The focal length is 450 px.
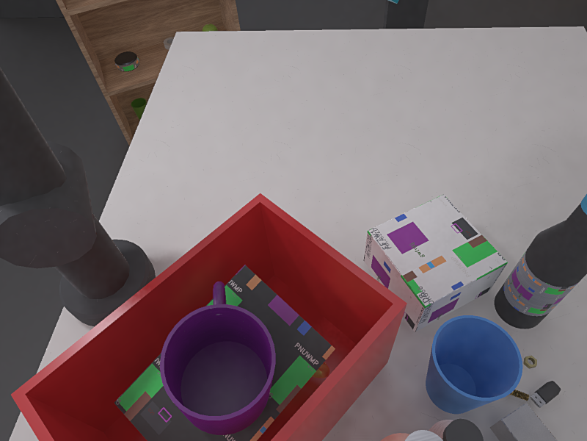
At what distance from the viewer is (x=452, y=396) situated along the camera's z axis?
0.44 m

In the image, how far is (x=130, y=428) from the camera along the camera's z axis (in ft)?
1.72

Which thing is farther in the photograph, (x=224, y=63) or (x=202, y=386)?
(x=224, y=63)

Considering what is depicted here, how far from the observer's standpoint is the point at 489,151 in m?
0.74

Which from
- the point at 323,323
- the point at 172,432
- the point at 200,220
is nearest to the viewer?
the point at 172,432

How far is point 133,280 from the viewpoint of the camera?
0.60 m

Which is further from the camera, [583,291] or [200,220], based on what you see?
[200,220]

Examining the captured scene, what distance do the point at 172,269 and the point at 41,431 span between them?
0.17 meters

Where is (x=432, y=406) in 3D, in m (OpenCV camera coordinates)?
(0.162, 0.216, 0.519)

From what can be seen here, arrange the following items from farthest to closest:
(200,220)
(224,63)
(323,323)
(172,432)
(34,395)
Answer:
(224,63), (200,220), (323,323), (172,432), (34,395)

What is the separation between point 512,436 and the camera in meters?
0.46

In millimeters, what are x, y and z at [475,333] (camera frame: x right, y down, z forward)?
(196, 122, 481)

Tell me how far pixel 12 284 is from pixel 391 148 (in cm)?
143.0

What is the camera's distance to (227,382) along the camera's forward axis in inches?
17.23

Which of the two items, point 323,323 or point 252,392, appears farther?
point 323,323

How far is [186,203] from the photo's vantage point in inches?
28.35

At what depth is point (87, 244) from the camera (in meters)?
0.48

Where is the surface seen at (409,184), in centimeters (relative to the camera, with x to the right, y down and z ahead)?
(18.5, -5.8, 71.5)

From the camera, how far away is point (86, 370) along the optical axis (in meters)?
0.43

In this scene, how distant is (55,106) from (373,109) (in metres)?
1.84

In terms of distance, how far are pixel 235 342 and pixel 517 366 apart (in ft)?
0.92

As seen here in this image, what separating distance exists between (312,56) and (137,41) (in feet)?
3.60

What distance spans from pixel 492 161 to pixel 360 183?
0.22m
